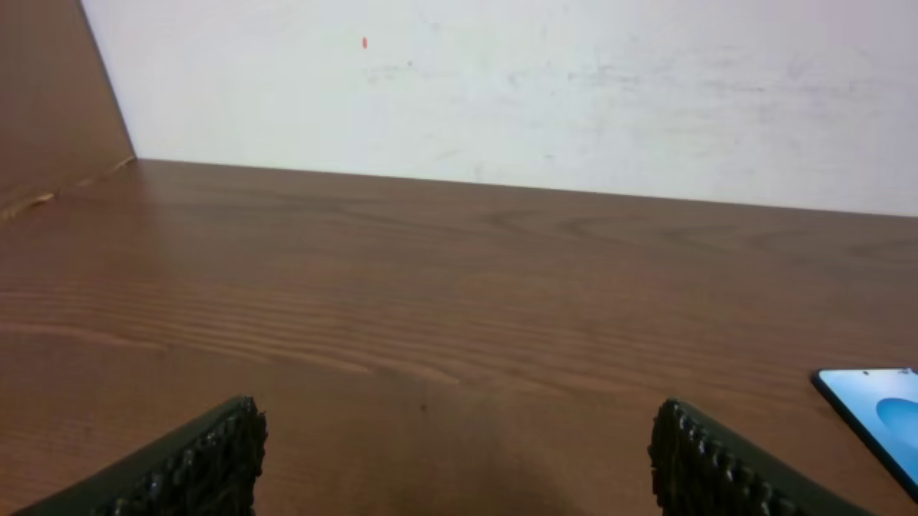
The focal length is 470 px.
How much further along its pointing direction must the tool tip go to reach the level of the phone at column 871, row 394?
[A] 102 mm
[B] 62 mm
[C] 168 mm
C
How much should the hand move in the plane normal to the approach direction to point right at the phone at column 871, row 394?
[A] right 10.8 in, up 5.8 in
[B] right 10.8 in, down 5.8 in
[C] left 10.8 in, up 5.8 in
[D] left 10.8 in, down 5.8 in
B
